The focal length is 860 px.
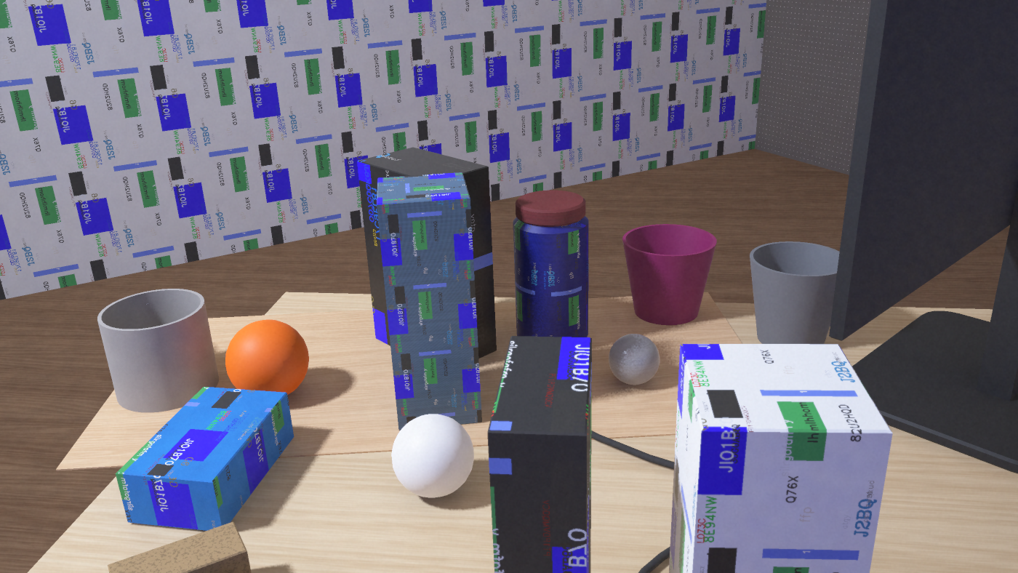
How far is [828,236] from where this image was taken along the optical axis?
3.25 meters

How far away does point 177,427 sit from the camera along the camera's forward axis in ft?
2.02

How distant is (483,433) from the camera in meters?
0.67

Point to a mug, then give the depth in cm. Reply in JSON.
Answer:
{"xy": [158, 352], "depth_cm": 69.8}

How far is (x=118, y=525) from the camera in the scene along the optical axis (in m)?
0.58

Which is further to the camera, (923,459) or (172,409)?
(172,409)

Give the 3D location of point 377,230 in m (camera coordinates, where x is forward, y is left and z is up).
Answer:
(0.768, 0.117, 0.049)

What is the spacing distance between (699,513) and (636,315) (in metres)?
0.55

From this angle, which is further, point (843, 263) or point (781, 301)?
point (781, 301)

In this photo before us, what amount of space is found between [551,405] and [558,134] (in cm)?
357.5

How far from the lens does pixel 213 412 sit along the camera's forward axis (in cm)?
63.3

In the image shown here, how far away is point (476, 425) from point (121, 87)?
2.70 m

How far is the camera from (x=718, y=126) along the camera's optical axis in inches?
169.26

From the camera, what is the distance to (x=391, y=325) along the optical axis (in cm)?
64.1

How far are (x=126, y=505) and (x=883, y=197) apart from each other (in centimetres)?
50.9

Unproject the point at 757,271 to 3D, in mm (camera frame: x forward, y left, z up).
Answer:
(763, -219, 13)

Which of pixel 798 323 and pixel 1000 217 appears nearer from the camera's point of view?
pixel 1000 217

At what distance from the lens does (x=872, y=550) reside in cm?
31.6
